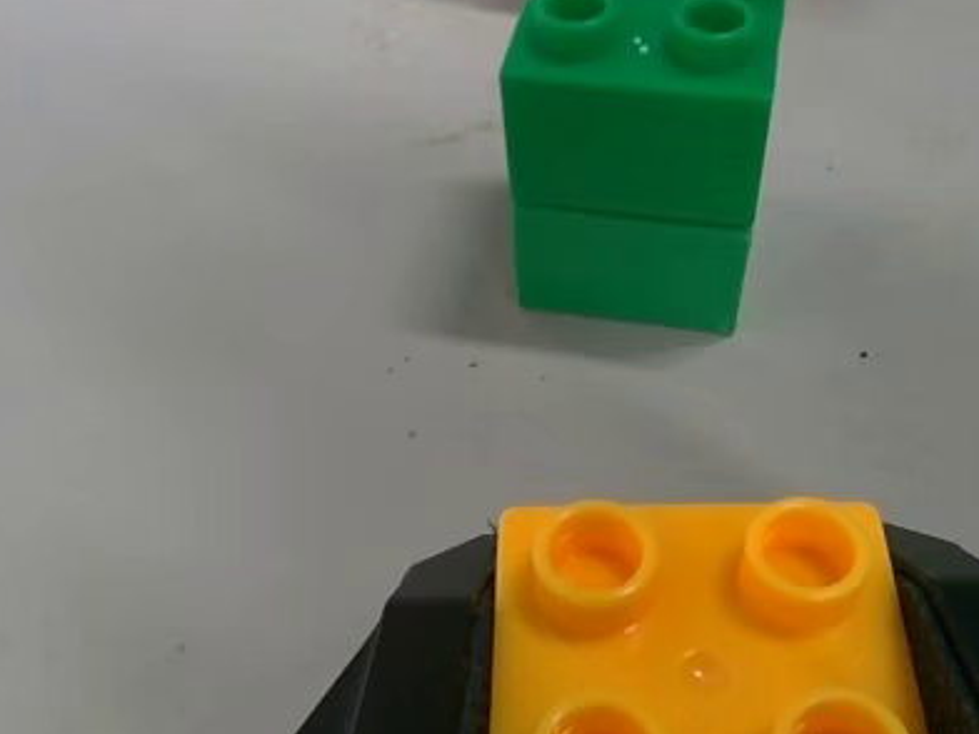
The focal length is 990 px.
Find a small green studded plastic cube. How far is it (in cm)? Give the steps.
Position in the image: (643, 58)
Opposite edges: (508, 54), (771, 82)
Span in pixels = sqrt((771 - 508)^2 + (82 - 54)^2) = 264 px
Actual span ≈ 3.0 cm
Depth = focal length * actual span / span in pixels = 990 * 3.0 / 264 = 11.2 cm
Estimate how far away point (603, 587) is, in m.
0.081
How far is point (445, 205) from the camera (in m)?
0.155
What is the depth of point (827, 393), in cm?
13.2
